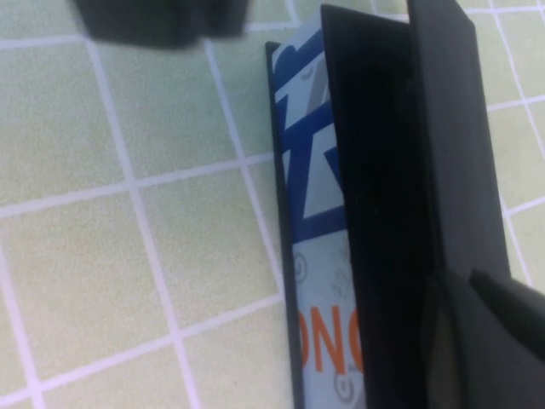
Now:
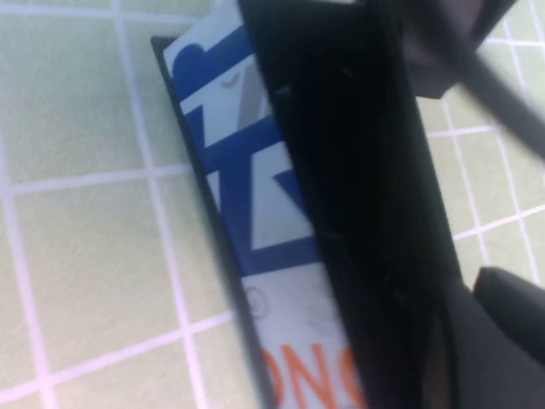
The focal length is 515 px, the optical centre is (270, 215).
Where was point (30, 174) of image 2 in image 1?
[149, 170]
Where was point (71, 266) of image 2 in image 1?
[187, 243]
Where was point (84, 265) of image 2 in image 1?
[197, 242]
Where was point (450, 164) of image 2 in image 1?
[520, 132]
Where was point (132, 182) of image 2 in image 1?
[228, 171]
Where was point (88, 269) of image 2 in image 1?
[200, 245]
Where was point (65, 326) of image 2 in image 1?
[187, 292]
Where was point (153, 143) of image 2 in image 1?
[242, 137]
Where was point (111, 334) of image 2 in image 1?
[223, 298]
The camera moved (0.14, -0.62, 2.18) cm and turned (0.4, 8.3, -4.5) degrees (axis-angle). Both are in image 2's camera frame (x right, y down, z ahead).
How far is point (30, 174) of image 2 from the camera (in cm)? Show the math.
Same point in image 1: (149, 170)
Lens distortion: small
With the camera's turn undone = (149, 170) rotated by (-0.4, -8.3, 4.5) degrees = (71, 159)
Disparity in x = 71 − 30 = 41 px
Pixels from centre = 71 − 270 = -199 px
Depth = (focal length × move right − pixels from centre × move ahead) ÷ disparity = (515 × 0.14 − (-199) × 2.18) ÷ 41 = (72.1 − (-433.82)) ÷ 41 = 505.92 ÷ 41 = 12.3 cm
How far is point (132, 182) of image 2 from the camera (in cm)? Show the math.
Same point in image 1: (228, 171)
Lens distortion: small
With the camera's turn undone = (228, 171) rotated by (-0.4, -8.3, 4.5) degrees = (155, 167)
Disparity in x = 155 − 132 = 23 px
Pixels from centre = 155 − 270 = -115 px
Depth = (focal length × move right − pixels from centre × move ahead) ÷ disparity = (515 × 0.14 − (-115) × 2.18) ÷ 23 = (72.1 − (-250.7)) ÷ 23 = 322.8 ÷ 23 = 14.0 cm
